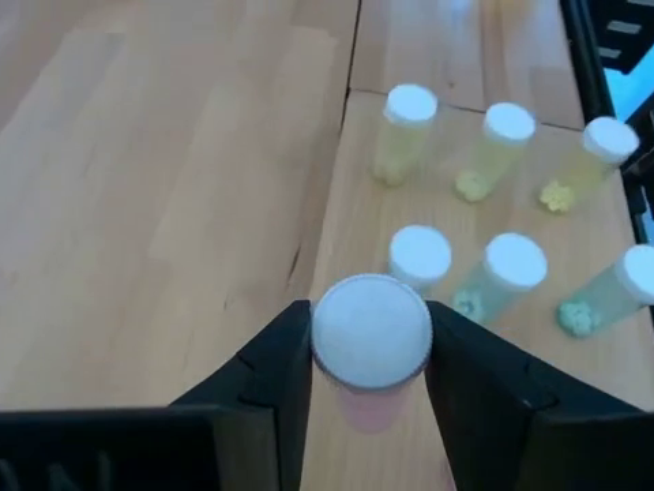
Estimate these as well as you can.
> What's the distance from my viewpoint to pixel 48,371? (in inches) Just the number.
10.0
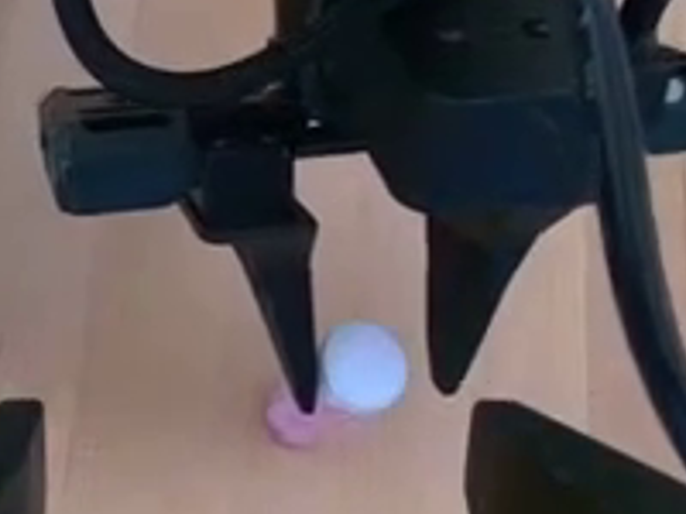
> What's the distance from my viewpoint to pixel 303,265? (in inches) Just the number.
11.7
